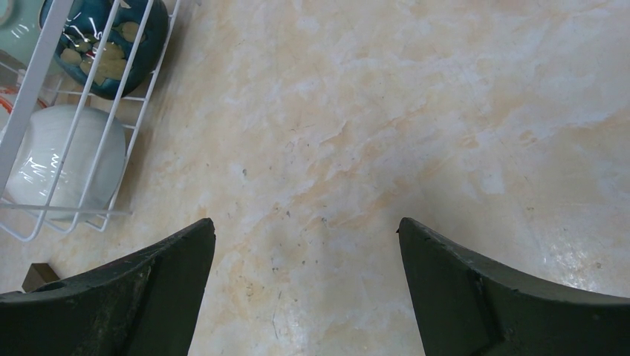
distance left right from fingers to the white bowl near (x=36, y=165) in meters?
Left 0.227 m.
distance left right from fingers to the dish rack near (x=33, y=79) in meters?
Left 0.192 m.
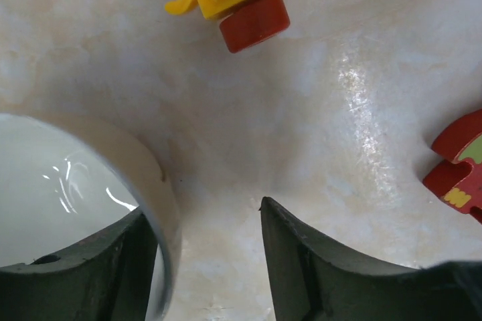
distance left right from fingers to the white bowl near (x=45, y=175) in meters?
Left 0.090 m.
